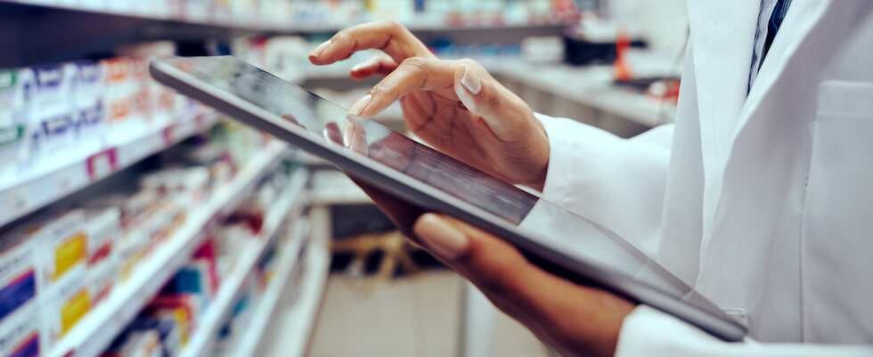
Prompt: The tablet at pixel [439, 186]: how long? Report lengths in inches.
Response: About 9.2 in.

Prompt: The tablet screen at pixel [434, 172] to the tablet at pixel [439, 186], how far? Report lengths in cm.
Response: Roughly 2.1 cm in a straight line.

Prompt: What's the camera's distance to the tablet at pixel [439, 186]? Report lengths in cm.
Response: Close to 31.6 cm.

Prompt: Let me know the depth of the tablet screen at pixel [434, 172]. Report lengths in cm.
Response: 33.6 cm from the camera.

